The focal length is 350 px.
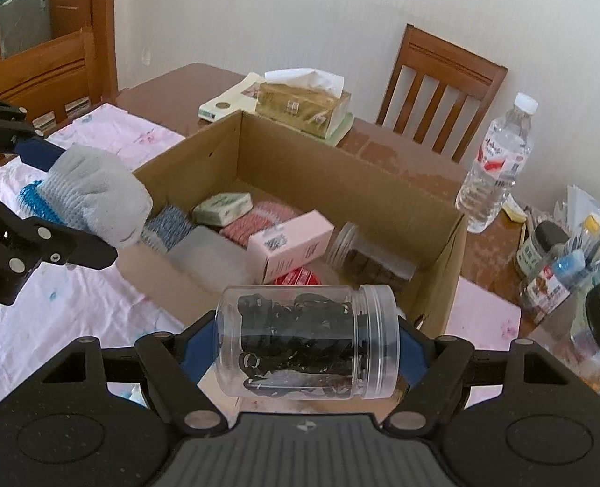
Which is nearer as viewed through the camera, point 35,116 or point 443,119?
point 35,116

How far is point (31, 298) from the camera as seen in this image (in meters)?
0.29

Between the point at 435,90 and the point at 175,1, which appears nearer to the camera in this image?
the point at 435,90

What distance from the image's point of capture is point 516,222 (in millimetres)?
538

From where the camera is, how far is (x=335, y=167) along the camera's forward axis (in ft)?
1.24

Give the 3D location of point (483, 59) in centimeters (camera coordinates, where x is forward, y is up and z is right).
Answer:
(94.8, 63.3, 62.5)

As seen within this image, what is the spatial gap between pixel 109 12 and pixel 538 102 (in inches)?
86.90

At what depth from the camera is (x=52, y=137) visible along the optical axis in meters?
0.46

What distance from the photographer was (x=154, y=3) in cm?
143.4

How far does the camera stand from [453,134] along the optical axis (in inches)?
45.37

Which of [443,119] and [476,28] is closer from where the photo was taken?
[476,28]

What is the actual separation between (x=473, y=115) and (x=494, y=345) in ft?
3.30

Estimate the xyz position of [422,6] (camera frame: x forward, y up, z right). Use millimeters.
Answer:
(957, 832, 425)

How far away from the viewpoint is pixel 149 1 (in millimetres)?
1435

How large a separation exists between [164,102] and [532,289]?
68.4cm

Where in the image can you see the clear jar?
[307, 341]

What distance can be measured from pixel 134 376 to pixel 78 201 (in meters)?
0.11

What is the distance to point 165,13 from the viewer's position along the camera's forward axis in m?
1.45
